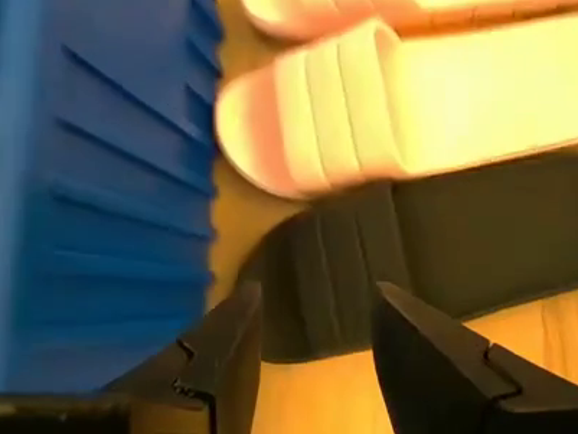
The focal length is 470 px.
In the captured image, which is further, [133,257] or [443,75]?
[443,75]

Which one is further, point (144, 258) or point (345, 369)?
point (345, 369)

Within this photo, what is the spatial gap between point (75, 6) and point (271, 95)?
14.5cm

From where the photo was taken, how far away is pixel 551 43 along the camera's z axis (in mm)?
273

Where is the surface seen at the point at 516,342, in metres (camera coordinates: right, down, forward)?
(0.127, 0.071, 0.266)

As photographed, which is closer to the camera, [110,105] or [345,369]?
[110,105]

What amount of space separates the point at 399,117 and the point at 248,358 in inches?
8.48

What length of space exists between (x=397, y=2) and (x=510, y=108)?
0.092 metres

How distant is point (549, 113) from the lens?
26.6cm

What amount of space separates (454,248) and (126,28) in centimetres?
20.4

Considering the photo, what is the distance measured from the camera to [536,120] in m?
0.267

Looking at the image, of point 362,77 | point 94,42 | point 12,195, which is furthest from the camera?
point 362,77

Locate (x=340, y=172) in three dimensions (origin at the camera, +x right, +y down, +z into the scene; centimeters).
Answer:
(3.0, -2.6, 27.4)

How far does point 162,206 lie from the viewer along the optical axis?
0.236 m

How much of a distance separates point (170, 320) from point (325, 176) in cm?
12.1

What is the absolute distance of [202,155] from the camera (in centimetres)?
29.8

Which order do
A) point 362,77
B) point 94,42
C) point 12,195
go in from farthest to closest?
point 362,77 > point 94,42 > point 12,195

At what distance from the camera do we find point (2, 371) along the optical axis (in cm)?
13.2

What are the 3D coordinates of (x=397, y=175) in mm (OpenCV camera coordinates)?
(61, -24, 270)

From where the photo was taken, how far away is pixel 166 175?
0.800ft

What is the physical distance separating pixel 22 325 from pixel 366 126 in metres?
0.198

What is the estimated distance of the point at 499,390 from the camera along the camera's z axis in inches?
2.41

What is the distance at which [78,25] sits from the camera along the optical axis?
17.5 centimetres
